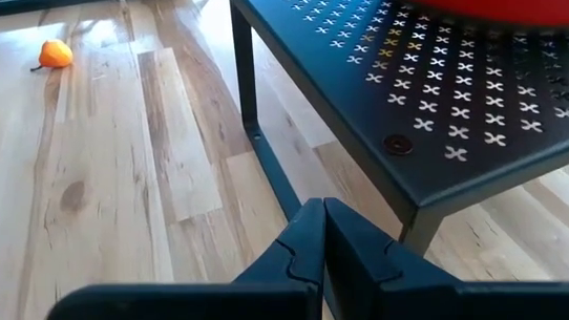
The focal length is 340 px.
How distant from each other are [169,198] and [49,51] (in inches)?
10.77

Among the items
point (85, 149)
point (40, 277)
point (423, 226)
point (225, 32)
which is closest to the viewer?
point (423, 226)

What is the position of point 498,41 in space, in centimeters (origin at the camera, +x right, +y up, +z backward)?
(9.9, 5.5, -15.4)

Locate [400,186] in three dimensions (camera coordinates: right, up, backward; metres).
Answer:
(0.034, -0.008, -0.099)

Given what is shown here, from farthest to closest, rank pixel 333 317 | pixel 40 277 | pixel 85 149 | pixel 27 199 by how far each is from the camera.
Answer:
1. pixel 85 149
2. pixel 27 199
3. pixel 40 277
4. pixel 333 317

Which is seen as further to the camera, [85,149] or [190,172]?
[85,149]

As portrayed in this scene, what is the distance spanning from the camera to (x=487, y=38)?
0.16m

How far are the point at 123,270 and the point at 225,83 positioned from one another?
0.22m

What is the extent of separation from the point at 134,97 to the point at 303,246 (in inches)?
13.80

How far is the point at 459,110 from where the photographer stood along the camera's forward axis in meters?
0.12

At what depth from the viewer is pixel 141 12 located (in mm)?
531

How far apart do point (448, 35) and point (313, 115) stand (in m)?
0.18

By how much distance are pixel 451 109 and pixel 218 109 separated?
0.26 metres

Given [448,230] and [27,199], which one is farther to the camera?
[27,199]

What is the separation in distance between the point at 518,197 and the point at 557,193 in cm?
3.3

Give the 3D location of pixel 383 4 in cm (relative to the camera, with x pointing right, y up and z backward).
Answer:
(5.6, 8.7, -18.9)

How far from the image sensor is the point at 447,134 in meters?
0.11

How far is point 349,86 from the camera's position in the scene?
0.436ft

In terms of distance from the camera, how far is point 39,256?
0.780 feet

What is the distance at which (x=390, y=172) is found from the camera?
0.335 feet

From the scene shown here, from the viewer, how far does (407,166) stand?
0.10 metres

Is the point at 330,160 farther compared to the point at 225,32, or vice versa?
the point at 225,32

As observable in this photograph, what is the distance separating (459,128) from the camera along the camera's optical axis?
0.11 m
